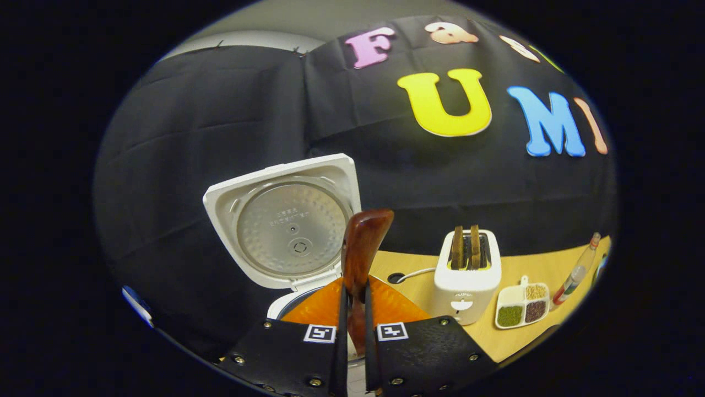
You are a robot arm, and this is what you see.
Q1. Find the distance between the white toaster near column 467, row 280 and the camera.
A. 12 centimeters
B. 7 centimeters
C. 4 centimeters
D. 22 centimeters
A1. D

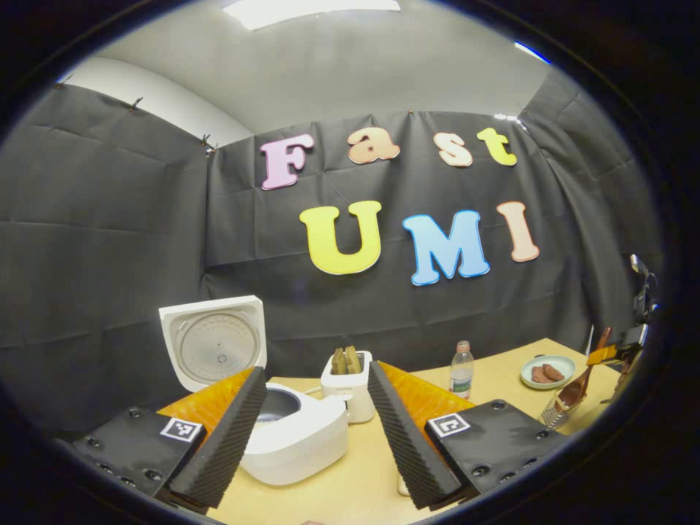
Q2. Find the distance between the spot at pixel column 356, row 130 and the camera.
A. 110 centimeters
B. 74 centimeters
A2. A

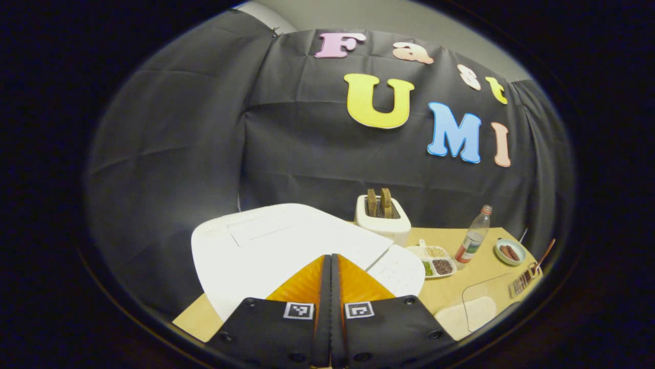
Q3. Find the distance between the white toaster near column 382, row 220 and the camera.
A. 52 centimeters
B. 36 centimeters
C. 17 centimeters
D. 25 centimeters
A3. B

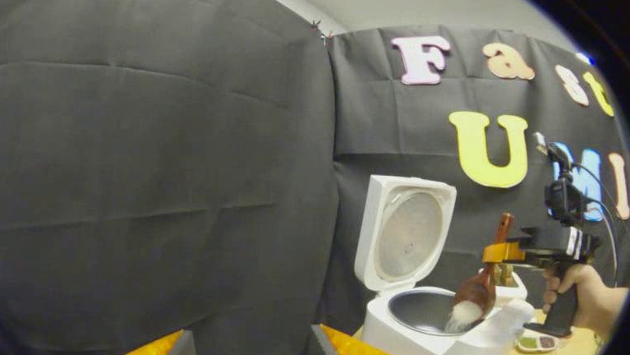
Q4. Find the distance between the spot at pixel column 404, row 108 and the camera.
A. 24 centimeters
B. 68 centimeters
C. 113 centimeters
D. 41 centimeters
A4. C

